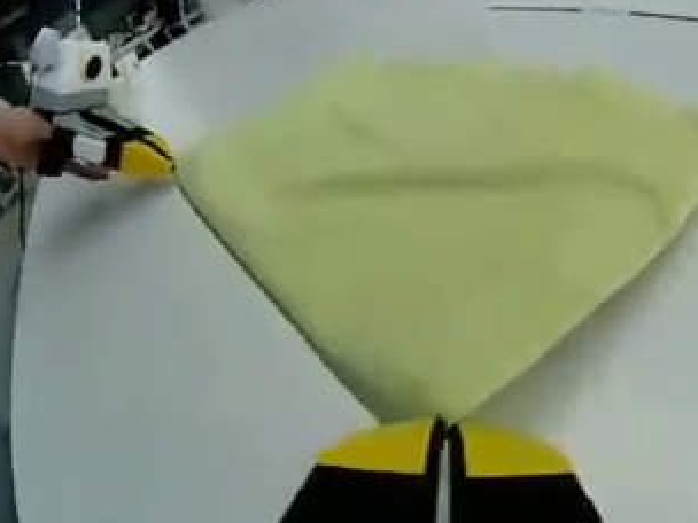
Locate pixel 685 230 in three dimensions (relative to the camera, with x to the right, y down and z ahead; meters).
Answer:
(0.131, -0.008, 0.157)

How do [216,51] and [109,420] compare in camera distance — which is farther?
[216,51]

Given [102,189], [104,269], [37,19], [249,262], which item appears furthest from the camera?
[37,19]

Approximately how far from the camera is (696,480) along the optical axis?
9.8 cm

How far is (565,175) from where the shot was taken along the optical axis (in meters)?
0.193

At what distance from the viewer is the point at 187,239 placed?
314mm

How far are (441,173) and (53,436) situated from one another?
0.255 metres

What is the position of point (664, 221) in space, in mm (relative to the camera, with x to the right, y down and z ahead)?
(121, -12, 158)

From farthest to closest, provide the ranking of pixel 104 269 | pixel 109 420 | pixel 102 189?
pixel 102 189 > pixel 104 269 > pixel 109 420

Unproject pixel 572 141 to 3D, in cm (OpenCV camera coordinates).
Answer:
(10.7, -5.7, 21.0)

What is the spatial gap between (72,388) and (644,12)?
1.654 ft

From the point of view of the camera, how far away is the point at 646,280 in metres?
0.152

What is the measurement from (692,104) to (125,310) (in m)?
0.355

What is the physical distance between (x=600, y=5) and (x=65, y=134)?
20.24 inches

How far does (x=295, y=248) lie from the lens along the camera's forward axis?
0.242m

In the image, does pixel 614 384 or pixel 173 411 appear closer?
pixel 614 384

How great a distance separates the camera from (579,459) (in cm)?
12.1

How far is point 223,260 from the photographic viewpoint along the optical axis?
277 millimetres

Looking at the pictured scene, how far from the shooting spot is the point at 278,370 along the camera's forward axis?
0.646 feet

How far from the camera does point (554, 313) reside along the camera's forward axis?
149mm

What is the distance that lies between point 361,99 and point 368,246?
6.90 inches

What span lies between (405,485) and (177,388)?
0.157 metres

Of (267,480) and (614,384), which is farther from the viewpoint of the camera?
(267,480)
